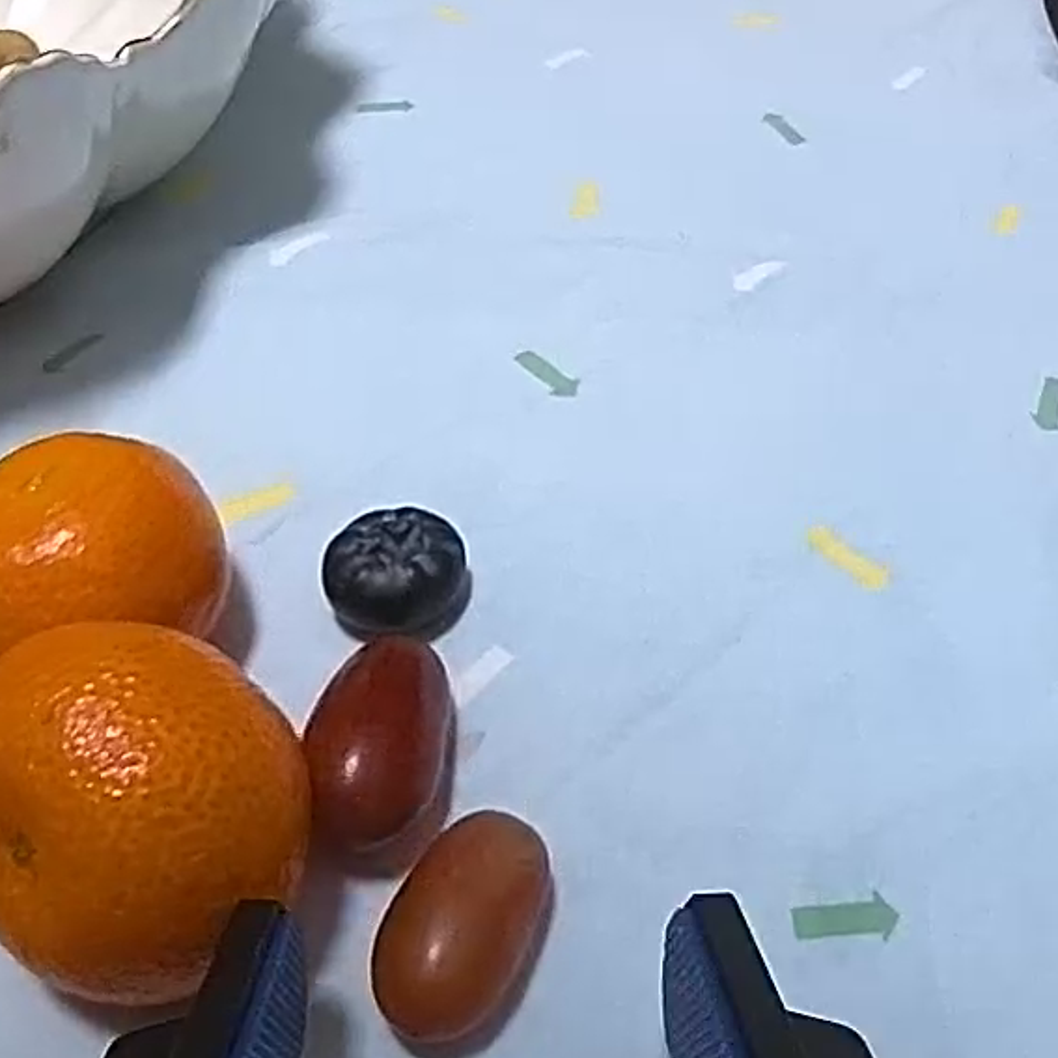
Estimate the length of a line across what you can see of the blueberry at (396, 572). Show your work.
Physical size ~ 2.2 cm
Opposite edges: (321, 572), (469, 572)
Size in the image = 469 - 321 = 148 px
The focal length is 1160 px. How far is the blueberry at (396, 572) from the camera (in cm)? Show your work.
Distance from the camera = focal length * physical size / size in the image = 1160 * 2.2 / 148 = 17.2 cm
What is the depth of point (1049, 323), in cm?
20.5
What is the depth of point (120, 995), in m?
0.12
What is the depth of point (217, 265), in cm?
23.9
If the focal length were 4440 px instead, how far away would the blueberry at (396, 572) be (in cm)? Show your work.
Distance from the camera = focal length * physical size / size in the image = 4440 * 2.2 / 148 = 66.0 cm
